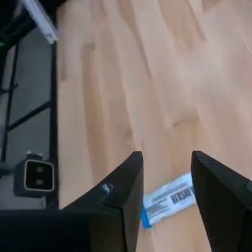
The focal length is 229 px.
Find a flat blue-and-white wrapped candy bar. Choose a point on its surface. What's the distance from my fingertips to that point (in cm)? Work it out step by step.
Where the fingertips would meet: pixel (174, 164), depth: about 10.9 cm
Flat blue-and-white wrapped candy bar: pixel (166, 199), depth: about 23.0 cm
Forward = object depth - fingertip depth = 23.0 - 10.9 = 12.1 cm
Right of the fingertips: about 0.5 cm
Down from the fingertips: about 5.6 cm
Distance = sqrt(forward^2 + right^2 + down^2) = sqrt(12.1^2 + 0.5^2 + 5.6^2) = 13.3 cm
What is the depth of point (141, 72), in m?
0.329
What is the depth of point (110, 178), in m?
0.076
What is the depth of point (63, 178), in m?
0.336
